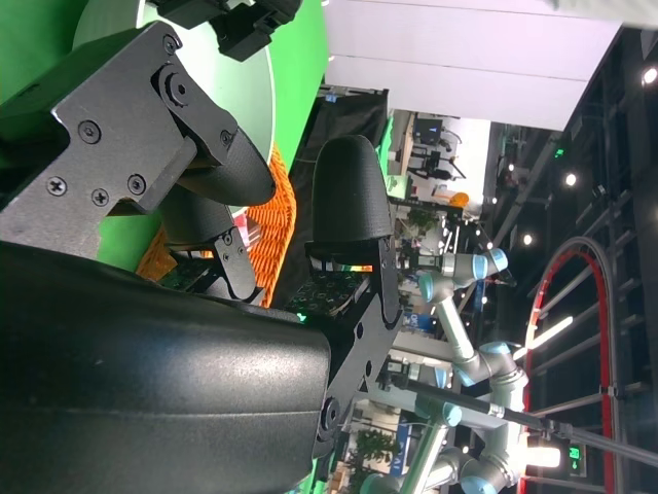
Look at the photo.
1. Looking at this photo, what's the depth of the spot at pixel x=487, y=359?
Looks like 65.6 in.
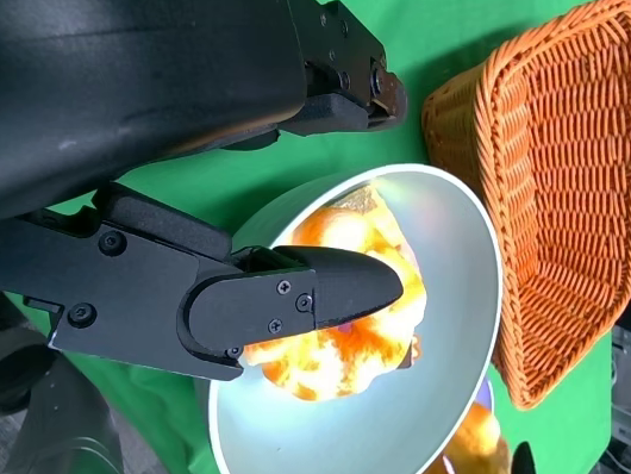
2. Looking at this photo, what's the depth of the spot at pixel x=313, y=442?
Looks like 11.1 in.
